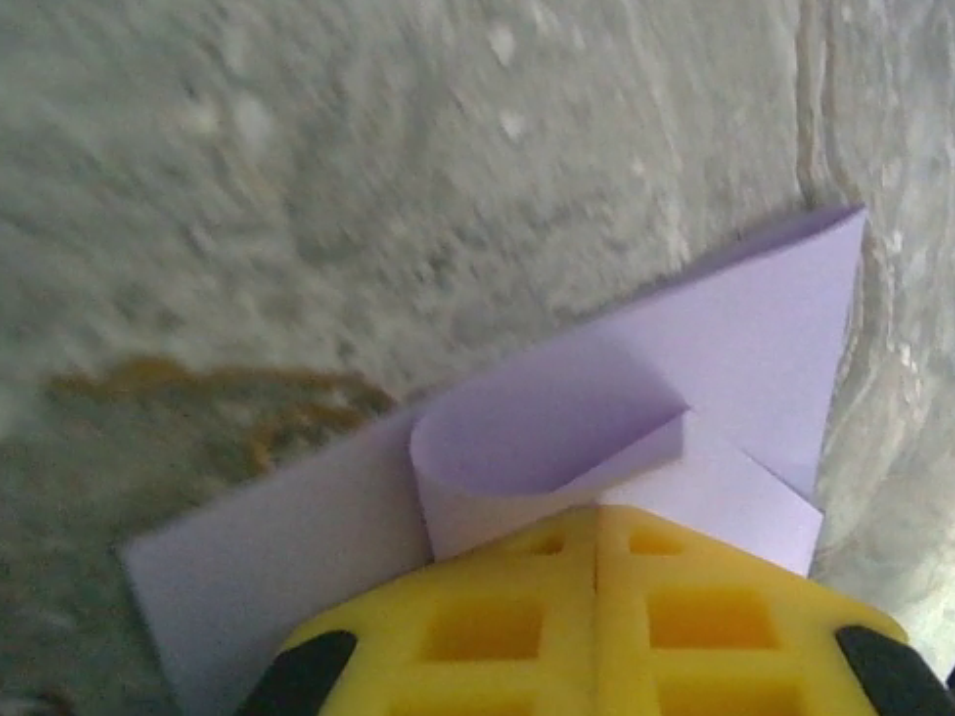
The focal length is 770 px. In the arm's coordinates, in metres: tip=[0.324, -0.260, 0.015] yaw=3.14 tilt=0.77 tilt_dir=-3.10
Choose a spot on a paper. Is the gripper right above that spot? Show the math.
Paper: at (548, 447)
Going straight down, the gripper lands at: (580, 542)
Error right in the picture ≈ -0.005 m
Error up in the picture ≈ 0.018 m
Picture right, in the arm's axes = (cos(yaw), sin(yaw)) = (cos(3.14), sin(3.14)) = (-1.000, 0.002)
Picture up, in the arm's axes = (-sin(yaw), cos(yaw)) = (-0.002, -1.000)
Move = error right × picture right + error up × picture up = -0.005 × (-1.000, 0.002) + 0.018 × (-0.002, -1.000) = (0.005, -0.018) m
Target = tip + move = (0.324, -0.260) + (0.005, -0.018) = (0.329, -0.278) m
Distance to move = √(0.005² + (-0.018)²) = 0.019 m
Lined up (within 0.02 m)? 0.019 < 0.02, so yes
